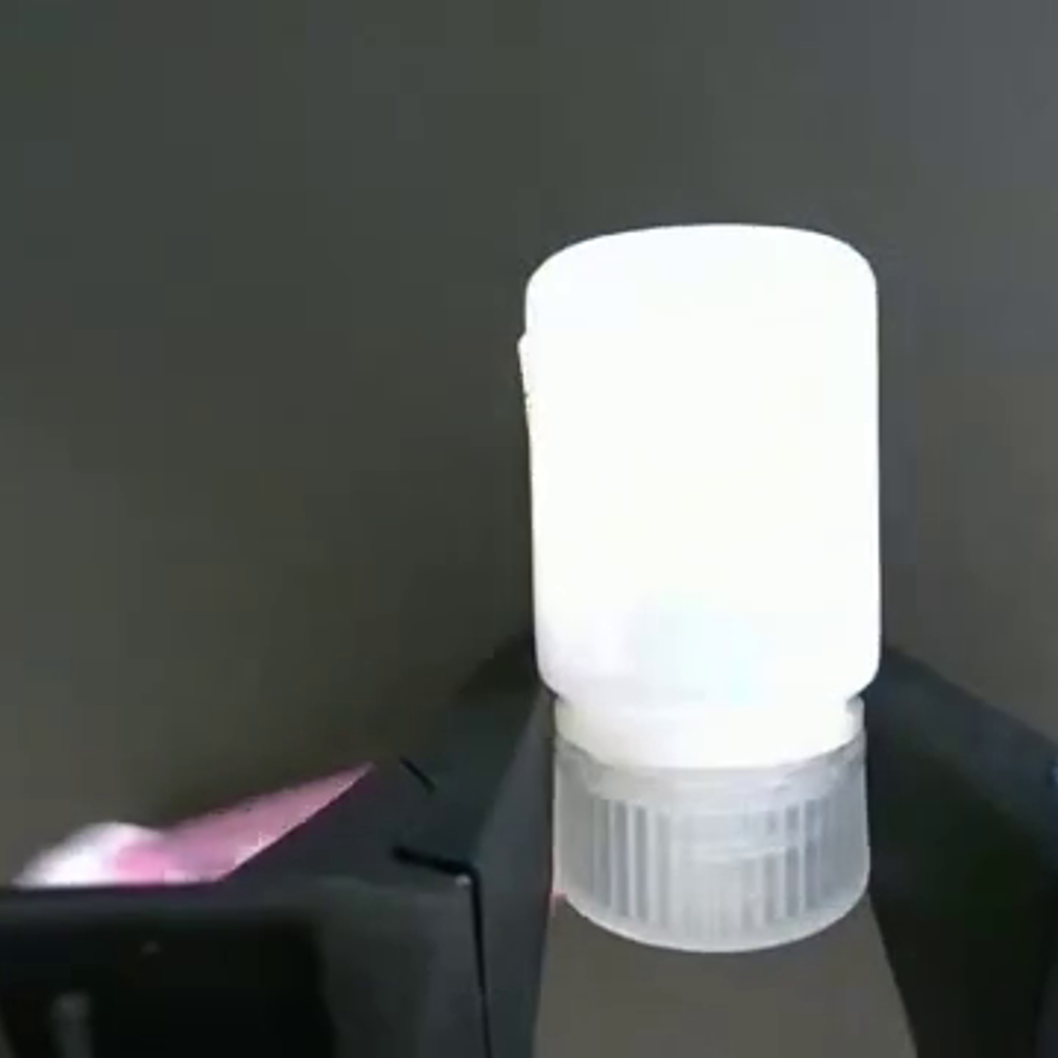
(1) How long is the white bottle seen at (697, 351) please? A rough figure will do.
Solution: approx. 7 cm
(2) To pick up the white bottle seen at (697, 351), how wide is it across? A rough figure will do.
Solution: approx. 3 cm
